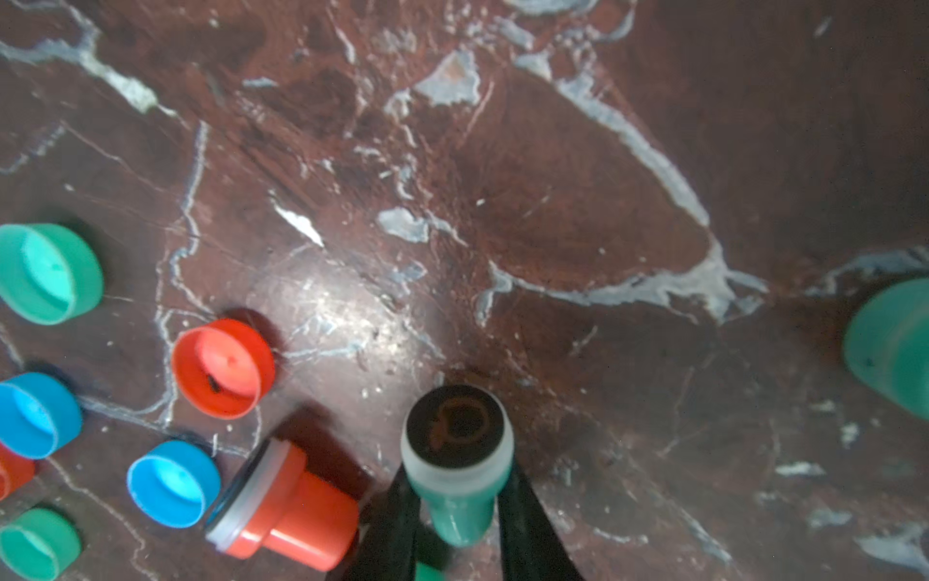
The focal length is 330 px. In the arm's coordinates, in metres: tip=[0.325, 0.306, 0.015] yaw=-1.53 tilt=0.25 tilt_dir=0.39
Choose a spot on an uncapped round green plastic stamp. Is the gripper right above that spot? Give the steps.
Uncapped round green plastic stamp: pixel (457, 468)
Going straight down, the gripper lands at: (459, 471)
Error right in the image ≈ 0.002 m
Error up in the image ≈ 0.020 m
Image right, in the arm's axes = (cos(yaw), sin(yaw)) = (cos(-1.53), sin(-1.53)) = (0.041, -0.999)
Image up, in the arm's axes = (-sin(yaw), cos(yaw)) = (0.999, 0.041)
Move = error right × image right + error up × image up = 0.002 × (0.041, -0.999) + 0.020 × (0.999, 0.041) = (0.020, -0.001) m
Goal = tip + move = (0.325, 0.306) + (0.020, -0.001) = (0.345, 0.305) m
Length of the move = √(0.020² + (-0.001)²) = 0.02002 m
Lined up (within 0.02 m)? 0.02002 ≥ 0.02, so no
